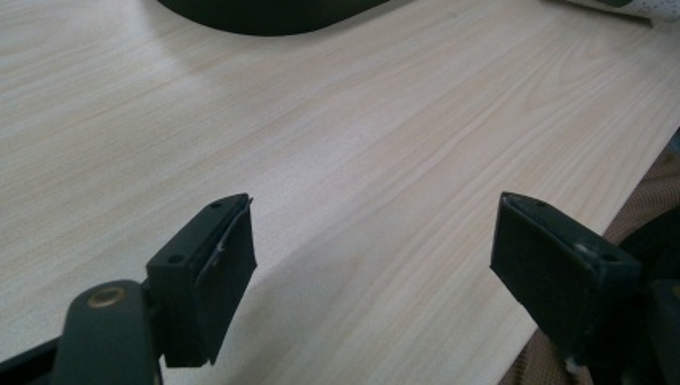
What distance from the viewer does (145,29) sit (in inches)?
6.95

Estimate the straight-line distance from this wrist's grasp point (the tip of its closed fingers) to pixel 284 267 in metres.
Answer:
0.045

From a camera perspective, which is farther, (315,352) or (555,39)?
(555,39)

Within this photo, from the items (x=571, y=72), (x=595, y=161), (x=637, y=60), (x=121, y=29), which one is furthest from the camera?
(x=637, y=60)

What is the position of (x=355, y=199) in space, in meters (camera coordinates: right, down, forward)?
(0.007, 0.003, 0.157)

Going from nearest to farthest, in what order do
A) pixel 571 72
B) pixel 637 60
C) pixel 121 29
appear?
1. pixel 121 29
2. pixel 571 72
3. pixel 637 60

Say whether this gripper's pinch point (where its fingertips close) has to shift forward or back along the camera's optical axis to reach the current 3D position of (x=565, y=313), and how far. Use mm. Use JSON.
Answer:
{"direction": "back", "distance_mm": 41}

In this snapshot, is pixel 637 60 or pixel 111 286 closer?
pixel 111 286

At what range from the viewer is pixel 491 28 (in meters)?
0.232

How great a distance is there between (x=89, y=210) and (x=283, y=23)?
129 millimetres

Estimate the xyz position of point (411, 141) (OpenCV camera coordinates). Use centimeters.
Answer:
(3.6, -2.6, 17.7)

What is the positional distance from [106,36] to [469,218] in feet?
0.648

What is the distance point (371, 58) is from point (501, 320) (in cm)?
14.9

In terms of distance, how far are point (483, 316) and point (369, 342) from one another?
0.164ft

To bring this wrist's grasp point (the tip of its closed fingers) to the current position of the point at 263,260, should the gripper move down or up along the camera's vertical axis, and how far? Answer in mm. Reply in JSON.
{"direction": "down", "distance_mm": 19}

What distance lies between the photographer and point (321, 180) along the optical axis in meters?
0.158

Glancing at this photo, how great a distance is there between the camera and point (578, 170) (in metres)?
0.189

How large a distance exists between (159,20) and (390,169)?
0.471 feet

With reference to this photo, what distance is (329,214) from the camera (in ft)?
0.496

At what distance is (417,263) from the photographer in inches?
5.85

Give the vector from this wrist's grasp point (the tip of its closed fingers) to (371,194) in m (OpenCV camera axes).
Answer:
(0.005, -0.006, 0.046)

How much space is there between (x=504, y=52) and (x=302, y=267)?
0.190 m

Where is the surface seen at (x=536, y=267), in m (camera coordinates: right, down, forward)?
(0.046, 0.017, 0.081)

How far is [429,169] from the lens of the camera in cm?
17.1

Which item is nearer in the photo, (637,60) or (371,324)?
(371,324)

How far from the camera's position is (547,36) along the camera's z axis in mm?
240

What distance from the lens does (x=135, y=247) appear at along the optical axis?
130mm
